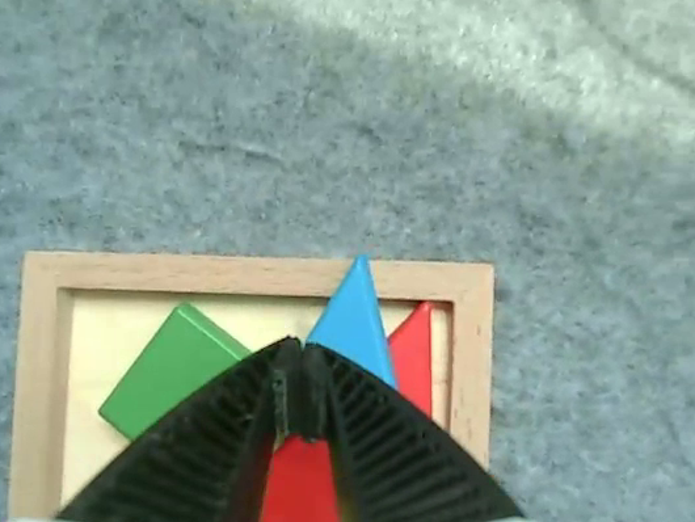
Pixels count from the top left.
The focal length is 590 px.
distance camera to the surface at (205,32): 6 in
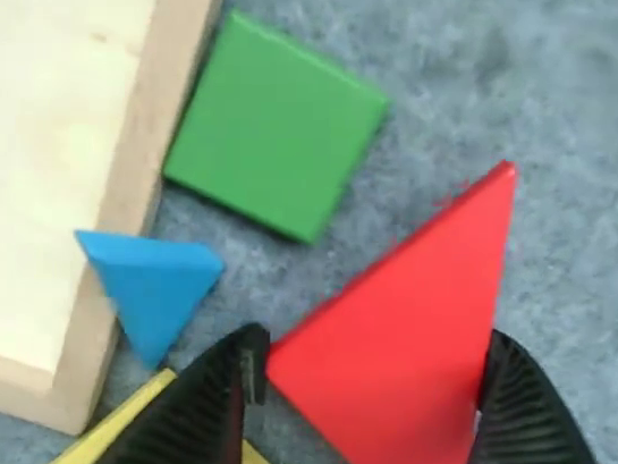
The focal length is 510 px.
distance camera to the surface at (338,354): 4 in
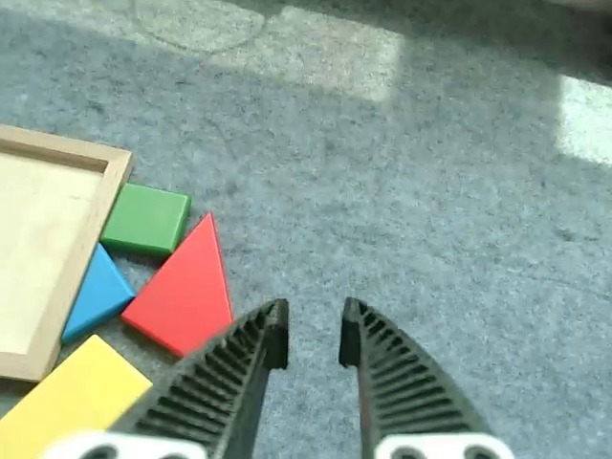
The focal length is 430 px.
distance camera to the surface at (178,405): 3 in
